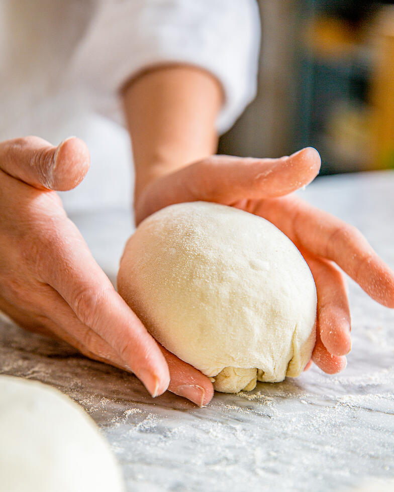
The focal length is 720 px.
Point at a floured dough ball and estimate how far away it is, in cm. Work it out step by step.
Pixel: (221, 292)
Opposite edges: (138, 227), (307, 360)
Apparent size = √((307 - 138)² + (360 - 227)²) = 215 px
Physical size ≈ 12.0 cm
Distance = focal length · physical size / apparent size = 720 · 12.0 / 215 = 40.2 cm
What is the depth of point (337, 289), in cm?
43.2
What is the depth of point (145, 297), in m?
0.41
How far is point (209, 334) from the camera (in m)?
0.39
